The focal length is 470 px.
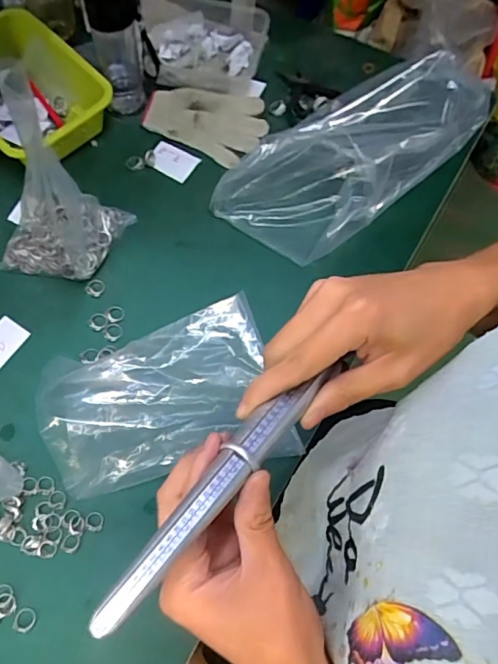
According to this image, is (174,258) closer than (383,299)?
No

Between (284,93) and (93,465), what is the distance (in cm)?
69.4

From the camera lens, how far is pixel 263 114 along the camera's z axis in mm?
870

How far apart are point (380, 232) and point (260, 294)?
0.21 meters

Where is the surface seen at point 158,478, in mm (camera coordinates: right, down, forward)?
(-116, 187, 564)

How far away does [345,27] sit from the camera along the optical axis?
179.6 cm

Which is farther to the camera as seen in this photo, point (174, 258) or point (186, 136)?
point (186, 136)

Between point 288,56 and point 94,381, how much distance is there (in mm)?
712

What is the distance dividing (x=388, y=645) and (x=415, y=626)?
0.01m

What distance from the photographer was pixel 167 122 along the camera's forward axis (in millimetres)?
832

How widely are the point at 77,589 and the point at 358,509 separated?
1.402 ft

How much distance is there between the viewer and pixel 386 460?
0.24 meters

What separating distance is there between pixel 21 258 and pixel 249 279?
1.100 feet

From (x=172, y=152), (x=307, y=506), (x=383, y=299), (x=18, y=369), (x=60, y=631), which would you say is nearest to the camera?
(x=383, y=299)

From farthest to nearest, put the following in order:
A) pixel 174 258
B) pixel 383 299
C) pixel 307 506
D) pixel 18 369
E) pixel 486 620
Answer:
pixel 174 258 > pixel 18 369 > pixel 307 506 > pixel 383 299 > pixel 486 620

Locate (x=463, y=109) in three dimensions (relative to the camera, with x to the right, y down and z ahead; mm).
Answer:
(293, -303, 759)

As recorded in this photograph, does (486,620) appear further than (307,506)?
No

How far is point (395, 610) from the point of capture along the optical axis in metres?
0.19

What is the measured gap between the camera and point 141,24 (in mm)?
768

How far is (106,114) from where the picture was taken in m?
0.83

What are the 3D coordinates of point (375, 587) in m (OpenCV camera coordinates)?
(0.056, 0.117, 0.207)

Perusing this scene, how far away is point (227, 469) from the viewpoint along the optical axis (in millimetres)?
210

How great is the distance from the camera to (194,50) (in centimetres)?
90.1
